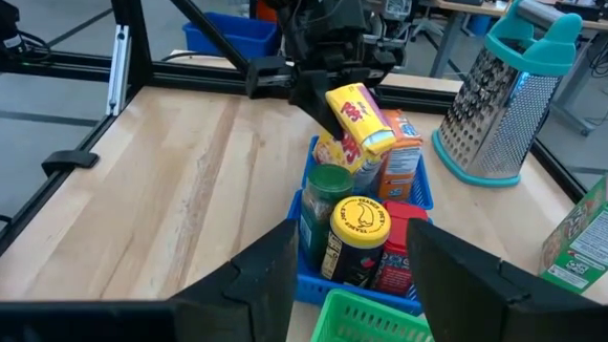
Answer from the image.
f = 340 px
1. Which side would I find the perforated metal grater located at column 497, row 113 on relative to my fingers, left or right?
right
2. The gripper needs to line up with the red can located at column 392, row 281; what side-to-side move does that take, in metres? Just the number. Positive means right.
0.059
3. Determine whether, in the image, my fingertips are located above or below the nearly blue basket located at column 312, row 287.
above
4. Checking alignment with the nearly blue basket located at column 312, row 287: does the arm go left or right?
left
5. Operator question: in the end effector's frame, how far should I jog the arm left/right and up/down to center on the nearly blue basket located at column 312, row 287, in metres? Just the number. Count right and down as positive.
[-0.016, 0.149]
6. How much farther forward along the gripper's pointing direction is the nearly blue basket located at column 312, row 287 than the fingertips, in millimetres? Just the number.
159
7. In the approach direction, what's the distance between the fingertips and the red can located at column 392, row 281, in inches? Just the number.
6.6
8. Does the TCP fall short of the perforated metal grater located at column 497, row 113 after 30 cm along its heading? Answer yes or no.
yes
